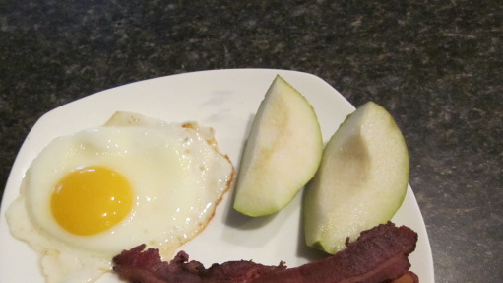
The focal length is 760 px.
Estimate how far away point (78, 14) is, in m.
0.536
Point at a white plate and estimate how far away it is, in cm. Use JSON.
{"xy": [221, 241], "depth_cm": 40.2}
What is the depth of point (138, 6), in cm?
54.1
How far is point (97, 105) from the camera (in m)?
0.439
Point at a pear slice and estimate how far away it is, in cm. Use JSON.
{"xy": [356, 178], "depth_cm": 39.6}
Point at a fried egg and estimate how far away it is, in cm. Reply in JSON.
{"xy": [118, 195], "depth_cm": 40.6}
